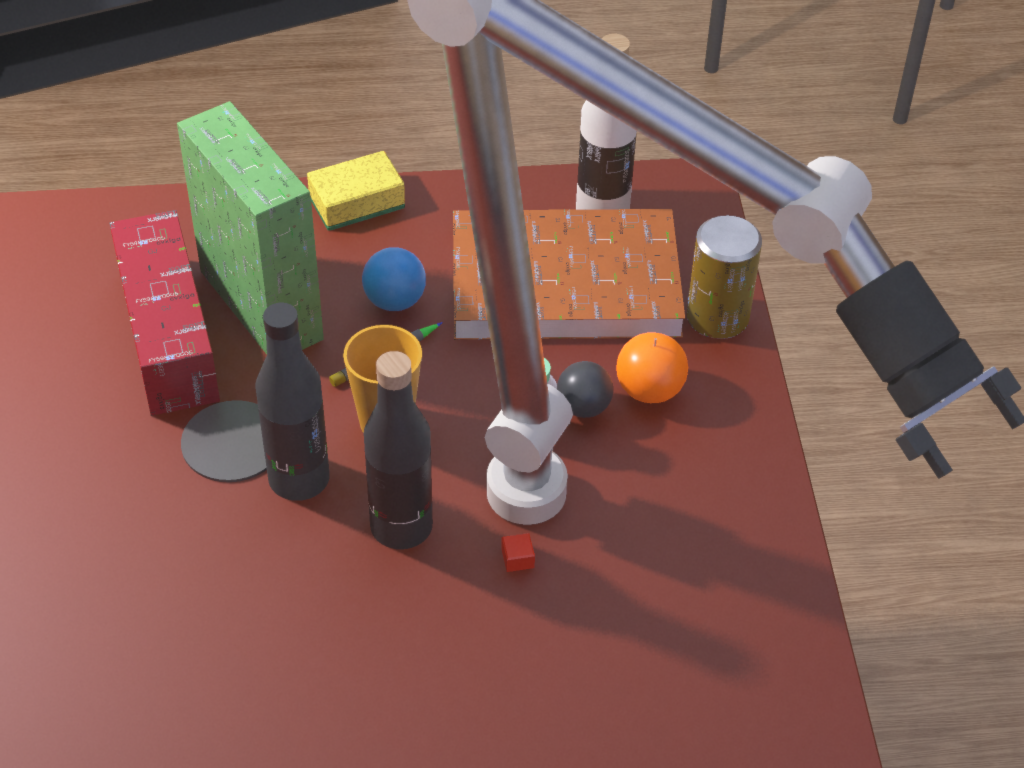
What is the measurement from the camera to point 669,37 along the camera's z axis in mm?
3681

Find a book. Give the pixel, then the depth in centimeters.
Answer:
(584, 274), 194.2 centimeters

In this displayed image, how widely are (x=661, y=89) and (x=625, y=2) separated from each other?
7.949 feet

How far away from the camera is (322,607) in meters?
1.699

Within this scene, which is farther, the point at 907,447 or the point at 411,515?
the point at 411,515

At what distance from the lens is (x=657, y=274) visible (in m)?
1.944

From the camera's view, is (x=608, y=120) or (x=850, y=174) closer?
(x=850, y=174)

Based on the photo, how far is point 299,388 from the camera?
1.668 meters

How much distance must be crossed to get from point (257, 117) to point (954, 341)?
7.487 feet

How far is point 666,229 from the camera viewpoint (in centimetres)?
198.8

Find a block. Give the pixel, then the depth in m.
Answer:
(518, 552), 1.716 m

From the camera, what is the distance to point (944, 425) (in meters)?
3.035

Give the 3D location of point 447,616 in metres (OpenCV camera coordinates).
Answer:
(-0.059, 0.214, 1.695)

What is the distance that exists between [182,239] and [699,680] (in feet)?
2.301

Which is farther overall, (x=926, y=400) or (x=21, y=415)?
(x=21, y=415)

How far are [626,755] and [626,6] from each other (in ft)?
7.889

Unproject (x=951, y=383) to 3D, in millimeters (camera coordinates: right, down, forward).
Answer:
(337, 0, 1416)

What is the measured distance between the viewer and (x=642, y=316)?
1904 mm

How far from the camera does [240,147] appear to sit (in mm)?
1795
